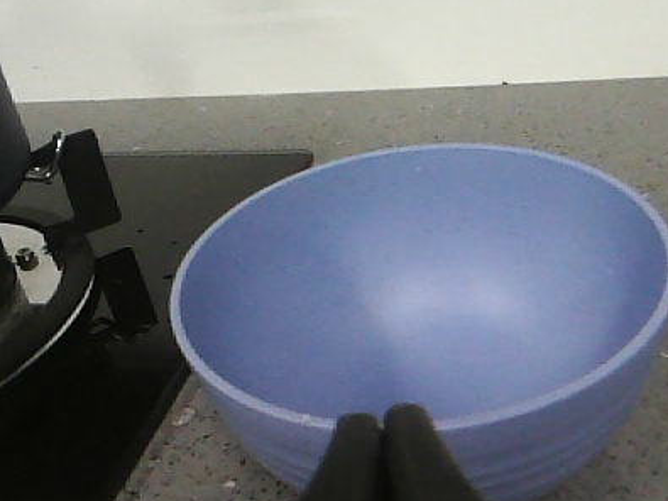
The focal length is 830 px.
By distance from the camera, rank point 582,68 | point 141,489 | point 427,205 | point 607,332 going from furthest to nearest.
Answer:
point 582,68, point 427,205, point 141,489, point 607,332

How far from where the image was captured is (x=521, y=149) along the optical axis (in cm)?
29.3

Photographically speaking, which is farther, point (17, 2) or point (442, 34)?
point (17, 2)

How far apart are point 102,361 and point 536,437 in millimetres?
204

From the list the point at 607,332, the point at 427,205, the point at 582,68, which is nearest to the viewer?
the point at 607,332

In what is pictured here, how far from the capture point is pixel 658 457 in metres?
0.259

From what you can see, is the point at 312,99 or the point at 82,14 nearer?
the point at 312,99

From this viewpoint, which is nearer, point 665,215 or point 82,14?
point 665,215

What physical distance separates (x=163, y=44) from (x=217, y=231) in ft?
1.169

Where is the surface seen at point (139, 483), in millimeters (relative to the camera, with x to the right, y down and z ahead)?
(-66, 79, 288)

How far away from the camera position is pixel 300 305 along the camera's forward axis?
304 millimetres

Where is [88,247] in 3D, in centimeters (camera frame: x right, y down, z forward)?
(-11.6, -0.1, 40.2)

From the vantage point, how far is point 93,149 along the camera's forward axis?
0.395 meters

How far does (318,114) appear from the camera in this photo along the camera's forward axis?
0.535 metres

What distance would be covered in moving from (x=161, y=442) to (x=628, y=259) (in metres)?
0.174

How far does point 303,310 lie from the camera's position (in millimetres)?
305

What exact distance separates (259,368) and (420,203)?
0.290 ft

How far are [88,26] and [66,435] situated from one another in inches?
14.85

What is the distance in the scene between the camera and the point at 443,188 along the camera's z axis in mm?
310

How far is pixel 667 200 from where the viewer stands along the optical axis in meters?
0.387

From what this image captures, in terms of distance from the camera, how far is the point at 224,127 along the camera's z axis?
540mm

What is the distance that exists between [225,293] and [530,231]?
112mm

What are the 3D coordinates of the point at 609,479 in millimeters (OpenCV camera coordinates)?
(86, 72, 255)
